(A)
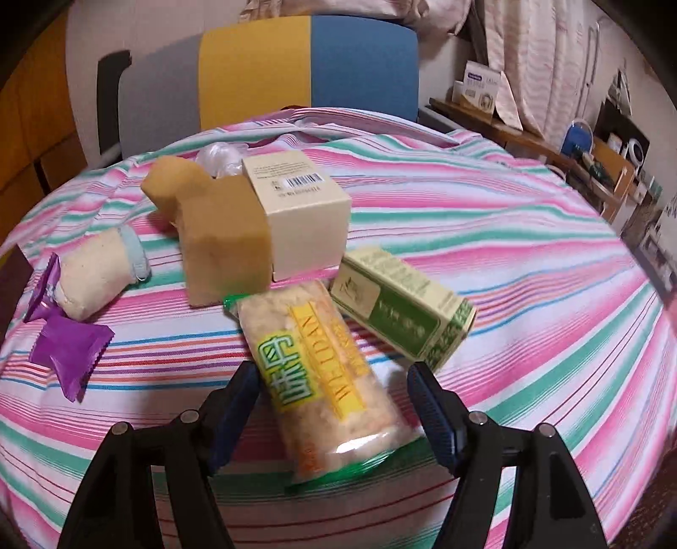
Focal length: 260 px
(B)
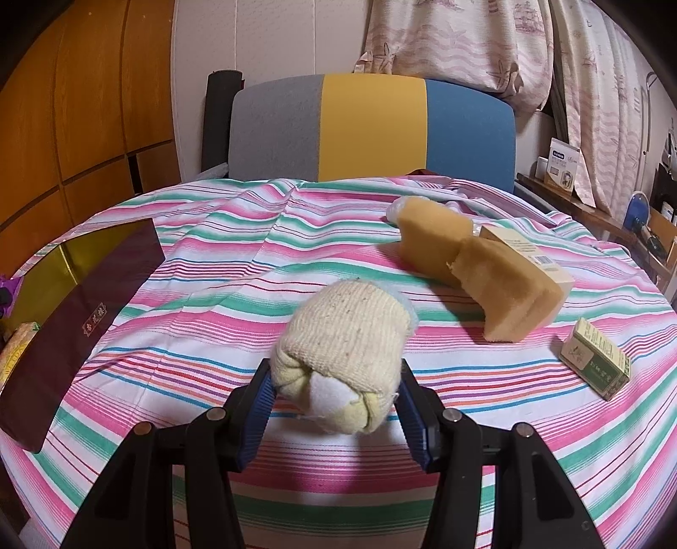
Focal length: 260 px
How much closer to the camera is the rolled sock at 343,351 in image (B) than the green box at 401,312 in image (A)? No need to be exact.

3 centimetres

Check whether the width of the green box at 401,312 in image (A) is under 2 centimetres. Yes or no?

No

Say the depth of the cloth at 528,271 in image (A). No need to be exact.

Roughly 18 centimetres

